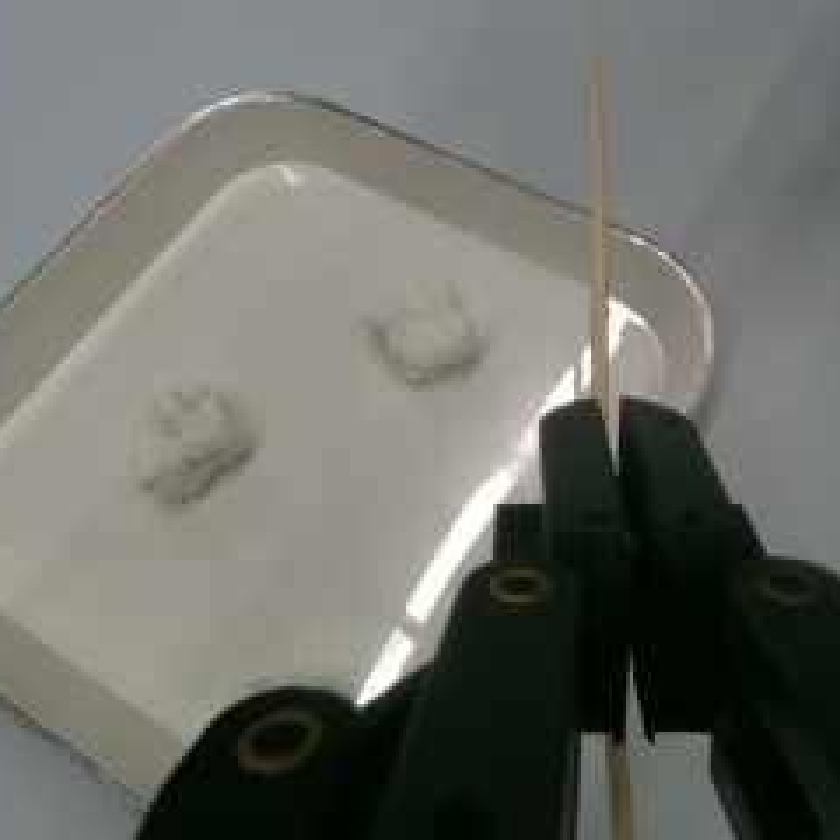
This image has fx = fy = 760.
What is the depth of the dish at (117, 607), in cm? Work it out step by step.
Actual size ≈ 15.1 cm
Edges: (22, 718), (444, 155)
Size in the image = √((444 − 22)² + (718 − 155)²) = 704 px
Depth = focal length × actual size / size in the image = 760 × 15.1 / 704 = 16.3 cm
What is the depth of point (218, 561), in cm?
16.6
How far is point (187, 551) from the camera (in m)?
0.17
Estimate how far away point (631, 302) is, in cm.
18.7
